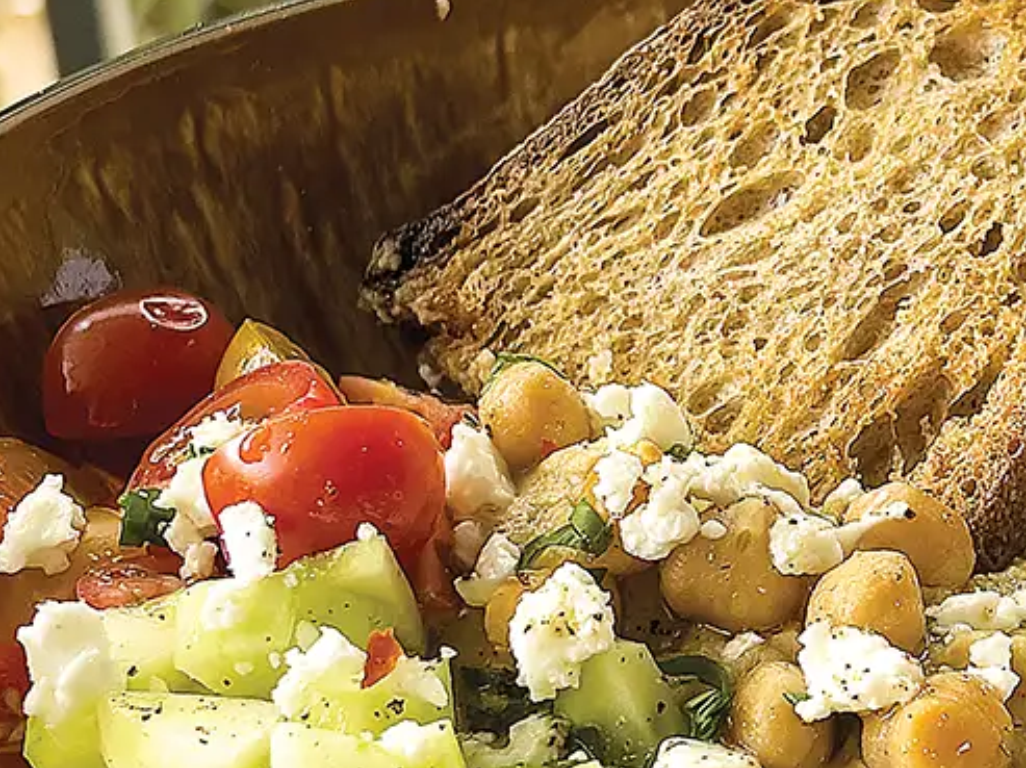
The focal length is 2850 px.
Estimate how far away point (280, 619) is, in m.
0.272
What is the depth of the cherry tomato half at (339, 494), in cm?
28.8
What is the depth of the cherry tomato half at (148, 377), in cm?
32.4
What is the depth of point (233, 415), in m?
0.306
